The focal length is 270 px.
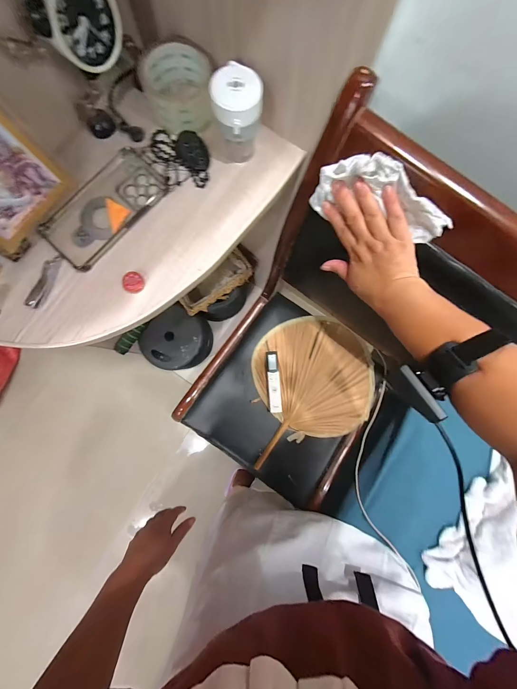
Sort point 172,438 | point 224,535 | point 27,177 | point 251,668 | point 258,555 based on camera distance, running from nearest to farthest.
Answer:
point 251,668
point 27,177
point 258,555
point 224,535
point 172,438

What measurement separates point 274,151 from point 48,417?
1.55 m

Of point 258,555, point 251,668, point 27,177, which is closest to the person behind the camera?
point 251,668

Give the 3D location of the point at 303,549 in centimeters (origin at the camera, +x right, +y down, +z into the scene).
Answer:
(9.2, 42.0, 55.2)

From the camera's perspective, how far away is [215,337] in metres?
1.06

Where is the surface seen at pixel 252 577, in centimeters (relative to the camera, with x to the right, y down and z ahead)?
(-1.1, 42.8, 49.5)

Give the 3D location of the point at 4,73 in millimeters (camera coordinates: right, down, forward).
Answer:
(-275, -294, 291)

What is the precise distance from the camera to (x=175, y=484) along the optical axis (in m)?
1.13

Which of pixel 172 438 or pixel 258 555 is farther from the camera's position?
pixel 172 438

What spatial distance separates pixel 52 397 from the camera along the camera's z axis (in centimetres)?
131.4

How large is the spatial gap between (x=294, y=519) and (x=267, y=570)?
0.463 ft

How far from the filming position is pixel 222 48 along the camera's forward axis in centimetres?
32.1

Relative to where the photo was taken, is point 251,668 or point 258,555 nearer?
point 251,668

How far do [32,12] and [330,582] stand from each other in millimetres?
919

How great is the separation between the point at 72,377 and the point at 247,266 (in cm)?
117.1

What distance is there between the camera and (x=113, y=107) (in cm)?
37.1

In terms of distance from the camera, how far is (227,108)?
0.30 m

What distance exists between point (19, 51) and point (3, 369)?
3.731 ft

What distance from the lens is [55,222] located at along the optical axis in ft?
1.15

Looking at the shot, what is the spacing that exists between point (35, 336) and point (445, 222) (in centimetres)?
51.9

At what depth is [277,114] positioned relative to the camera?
0.35 metres

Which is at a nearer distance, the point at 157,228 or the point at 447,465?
the point at 157,228

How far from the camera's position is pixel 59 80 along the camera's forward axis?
35.2 cm
